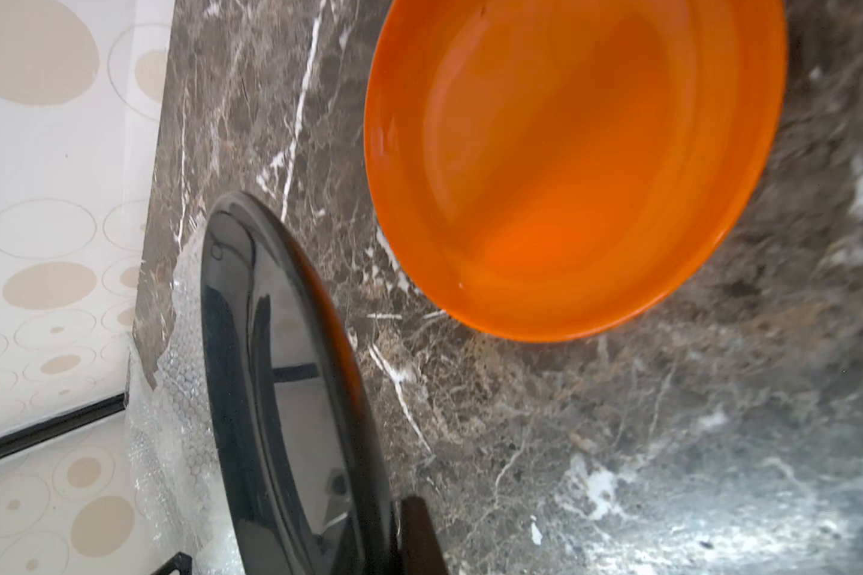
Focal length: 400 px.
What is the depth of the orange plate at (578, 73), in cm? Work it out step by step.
Real span ≈ 14.7 cm
Opposite edges: (365, 138), (772, 138)
Span in the image = 772 - 365 = 407 px
Depth = focal length * real span / span in the image = 400 * 14.7 / 407 = 14.4 cm
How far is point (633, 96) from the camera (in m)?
0.128
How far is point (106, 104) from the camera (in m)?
0.422
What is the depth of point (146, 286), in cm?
57.5
